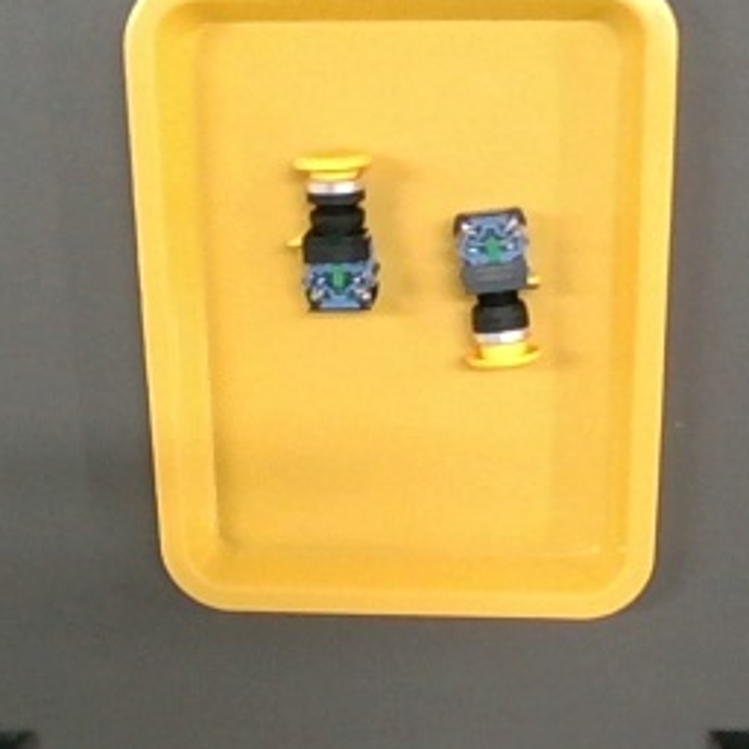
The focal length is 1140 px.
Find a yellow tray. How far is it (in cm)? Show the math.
Position in the image: (343, 469)
Endpoints: (141, 292), (665, 292)
Apparent size = 665 - 141 = 524 px
Actual size ≈ 26.6 cm
Depth = focal length · actual size / apparent size = 1140 · 26.6 / 524 = 57.9 cm
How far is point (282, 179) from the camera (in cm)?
58.8
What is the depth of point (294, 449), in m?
0.63
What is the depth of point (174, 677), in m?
0.67
